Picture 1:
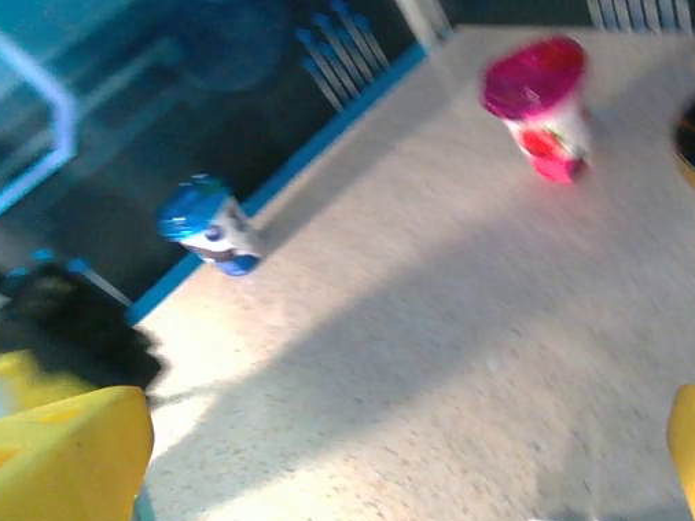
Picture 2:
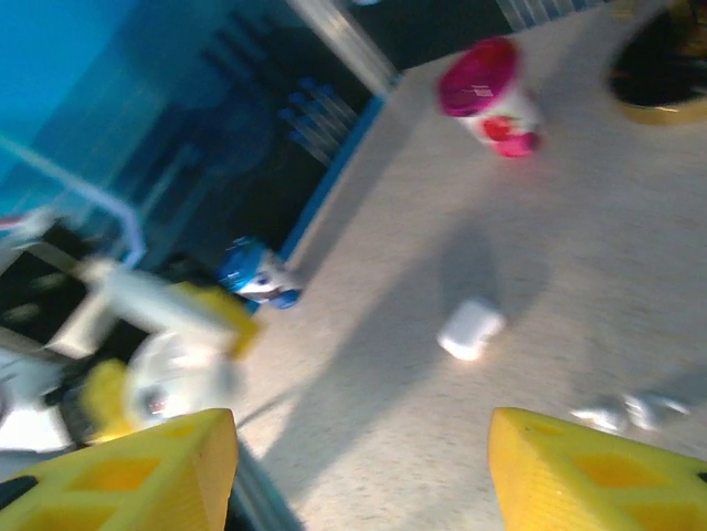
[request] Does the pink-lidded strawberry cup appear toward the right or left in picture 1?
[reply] Right.
